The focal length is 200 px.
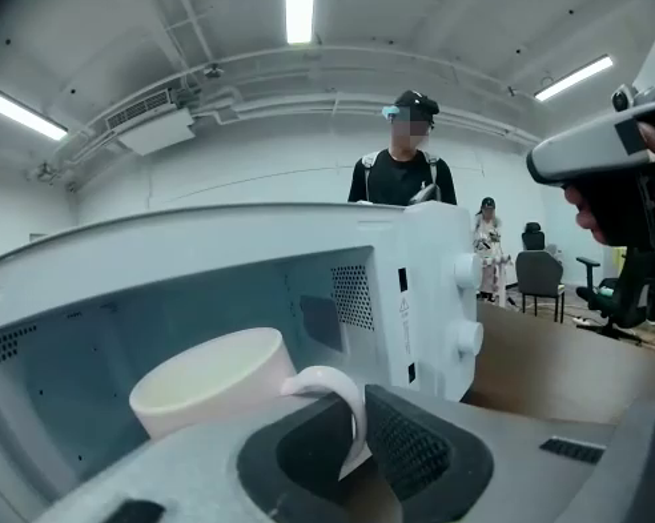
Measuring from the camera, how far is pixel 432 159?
2.653ft

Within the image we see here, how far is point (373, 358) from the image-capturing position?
185 mm

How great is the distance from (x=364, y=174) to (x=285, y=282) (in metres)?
0.73

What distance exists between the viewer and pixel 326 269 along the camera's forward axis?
236 millimetres

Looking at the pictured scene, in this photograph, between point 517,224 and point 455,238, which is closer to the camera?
point 455,238

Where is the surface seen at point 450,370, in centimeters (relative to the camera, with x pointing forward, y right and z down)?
(18.1, 13.9, 12.3)

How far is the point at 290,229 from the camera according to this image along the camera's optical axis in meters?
0.13

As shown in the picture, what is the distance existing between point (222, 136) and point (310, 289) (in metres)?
3.22

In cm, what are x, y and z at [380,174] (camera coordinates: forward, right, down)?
(84.1, 22.1, -38.5)

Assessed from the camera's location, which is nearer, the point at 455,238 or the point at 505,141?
the point at 455,238

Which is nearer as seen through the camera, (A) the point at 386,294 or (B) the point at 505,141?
(A) the point at 386,294

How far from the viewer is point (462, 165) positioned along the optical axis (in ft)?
9.01

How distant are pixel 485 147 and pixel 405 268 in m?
4.34

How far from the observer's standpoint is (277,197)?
2565 millimetres

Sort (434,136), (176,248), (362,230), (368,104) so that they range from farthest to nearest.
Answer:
(434,136) > (368,104) > (362,230) > (176,248)

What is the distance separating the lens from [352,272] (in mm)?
199

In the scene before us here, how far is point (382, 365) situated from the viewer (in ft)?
0.58

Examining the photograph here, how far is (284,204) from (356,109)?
9.372 feet

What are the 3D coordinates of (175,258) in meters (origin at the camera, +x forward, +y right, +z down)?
(0.097, -0.081, -0.003)

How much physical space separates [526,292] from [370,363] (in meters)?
2.08

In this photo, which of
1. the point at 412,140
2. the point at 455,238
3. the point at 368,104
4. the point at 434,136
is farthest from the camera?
the point at 434,136

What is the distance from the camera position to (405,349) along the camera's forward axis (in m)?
0.18

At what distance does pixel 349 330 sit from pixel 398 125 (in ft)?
2.75
